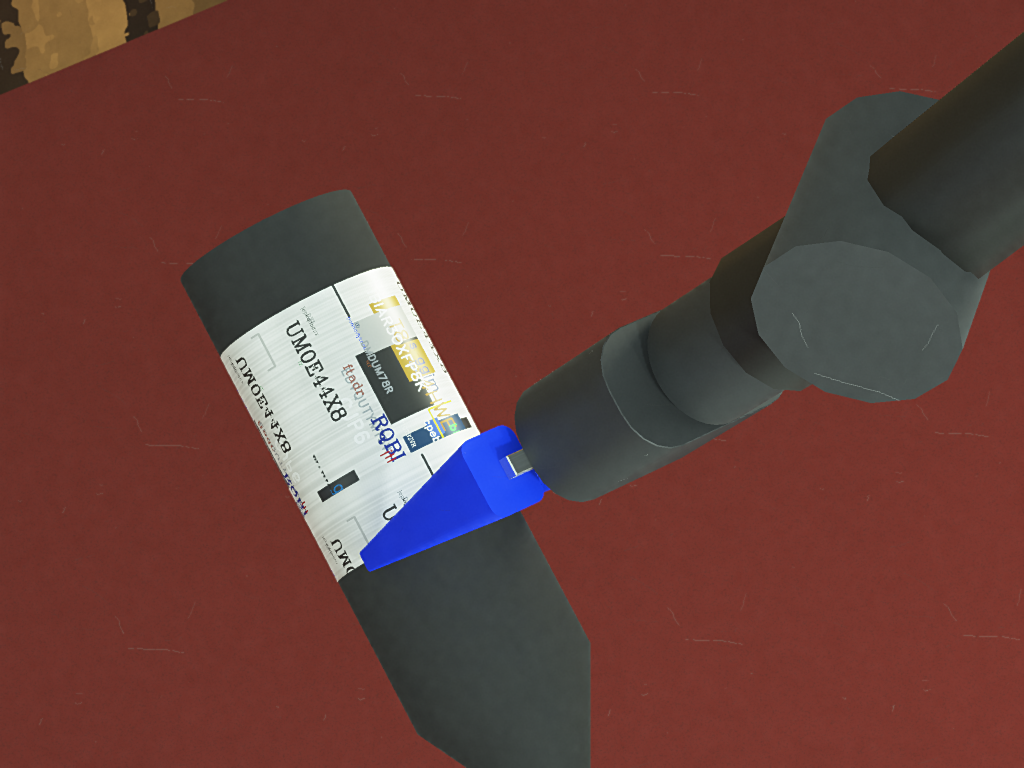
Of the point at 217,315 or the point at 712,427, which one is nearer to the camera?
the point at 712,427

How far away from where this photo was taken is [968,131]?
3.896 ft

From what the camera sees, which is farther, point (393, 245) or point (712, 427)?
point (393, 245)

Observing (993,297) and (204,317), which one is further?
(993,297)

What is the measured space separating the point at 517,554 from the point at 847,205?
31.0 cm

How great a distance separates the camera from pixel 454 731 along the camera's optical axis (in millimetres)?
1461

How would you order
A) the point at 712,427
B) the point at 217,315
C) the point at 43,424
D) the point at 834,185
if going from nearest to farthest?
the point at 834,185
the point at 712,427
the point at 217,315
the point at 43,424

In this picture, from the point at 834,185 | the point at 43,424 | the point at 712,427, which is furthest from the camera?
the point at 43,424

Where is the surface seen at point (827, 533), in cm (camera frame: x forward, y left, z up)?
(291.0, -27.7, -13.1)

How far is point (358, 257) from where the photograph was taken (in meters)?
1.481

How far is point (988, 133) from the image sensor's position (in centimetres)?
118.1

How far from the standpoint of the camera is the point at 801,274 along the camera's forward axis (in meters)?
1.224

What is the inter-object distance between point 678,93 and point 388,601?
6.281 ft

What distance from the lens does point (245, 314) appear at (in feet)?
4.830

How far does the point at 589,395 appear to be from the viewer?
4.347 feet

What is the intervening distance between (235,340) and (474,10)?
1972mm

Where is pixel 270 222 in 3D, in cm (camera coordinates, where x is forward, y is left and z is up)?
(146.9, 10.7, 7.2)

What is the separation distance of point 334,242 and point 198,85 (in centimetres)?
189.0

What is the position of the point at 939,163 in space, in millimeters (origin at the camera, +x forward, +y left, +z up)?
(1198, -155, 80)

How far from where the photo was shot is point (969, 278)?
4.018ft

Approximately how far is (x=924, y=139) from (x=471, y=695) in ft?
1.219

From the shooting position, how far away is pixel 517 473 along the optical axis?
53.33 inches

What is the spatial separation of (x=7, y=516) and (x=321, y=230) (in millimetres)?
1512
